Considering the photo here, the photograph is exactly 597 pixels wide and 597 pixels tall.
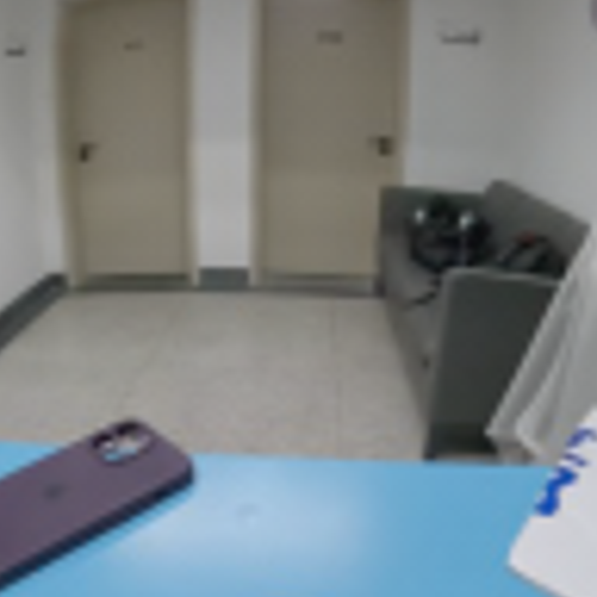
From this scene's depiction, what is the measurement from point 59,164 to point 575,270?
126.40 inches

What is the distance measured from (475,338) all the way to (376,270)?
204.2 cm

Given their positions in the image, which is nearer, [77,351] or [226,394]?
[226,394]

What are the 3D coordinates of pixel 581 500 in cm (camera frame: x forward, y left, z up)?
(30.8, -19.0, -12.4)

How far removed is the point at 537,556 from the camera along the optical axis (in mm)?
263

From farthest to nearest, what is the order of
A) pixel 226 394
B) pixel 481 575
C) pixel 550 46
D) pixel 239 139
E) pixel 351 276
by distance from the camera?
pixel 351 276 > pixel 239 139 > pixel 550 46 > pixel 226 394 > pixel 481 575

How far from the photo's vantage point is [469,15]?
301.1cm

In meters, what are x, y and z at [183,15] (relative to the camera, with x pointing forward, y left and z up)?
(3.156, 0.715, 1.898)

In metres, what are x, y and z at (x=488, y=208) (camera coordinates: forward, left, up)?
(3.090, -1.114, 0.575)

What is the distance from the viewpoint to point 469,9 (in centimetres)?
300.1

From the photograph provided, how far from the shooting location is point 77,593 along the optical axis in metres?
0.235

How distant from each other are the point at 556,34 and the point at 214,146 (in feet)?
6.989

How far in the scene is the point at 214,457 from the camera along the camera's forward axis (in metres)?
0.356

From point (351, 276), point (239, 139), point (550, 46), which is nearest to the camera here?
point (550, 46)

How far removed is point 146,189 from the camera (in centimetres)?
352.3

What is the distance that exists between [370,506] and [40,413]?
2.077m

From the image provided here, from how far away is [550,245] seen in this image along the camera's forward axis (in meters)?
2.022

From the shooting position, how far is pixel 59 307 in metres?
3.249

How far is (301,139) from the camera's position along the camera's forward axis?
3383 millimetres

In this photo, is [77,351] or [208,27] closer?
[77,351]

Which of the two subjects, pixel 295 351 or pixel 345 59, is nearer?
pixel 295 351

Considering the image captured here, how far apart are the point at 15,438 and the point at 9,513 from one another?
1871 millimetres

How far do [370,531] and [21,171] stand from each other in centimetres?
351.6
